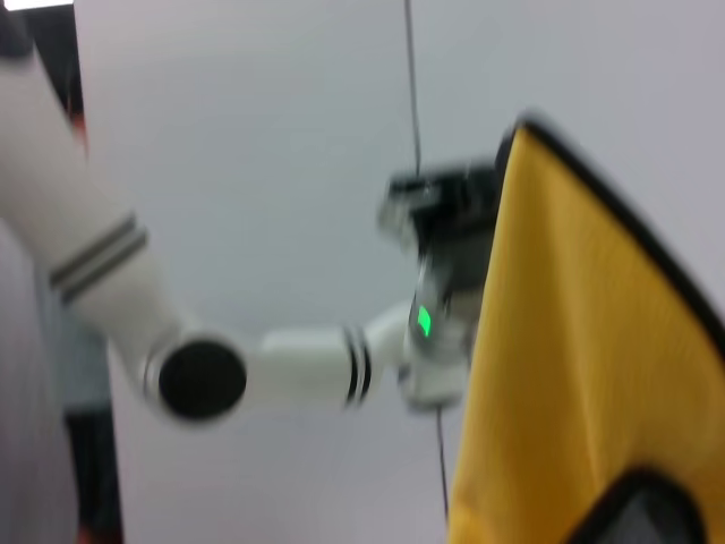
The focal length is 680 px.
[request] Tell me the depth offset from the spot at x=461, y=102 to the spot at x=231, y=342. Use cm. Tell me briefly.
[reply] About -29.4 cm.
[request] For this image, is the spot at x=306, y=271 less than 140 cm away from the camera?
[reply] Yep
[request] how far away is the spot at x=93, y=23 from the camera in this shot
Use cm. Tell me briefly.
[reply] Roughly 81.7 cm.
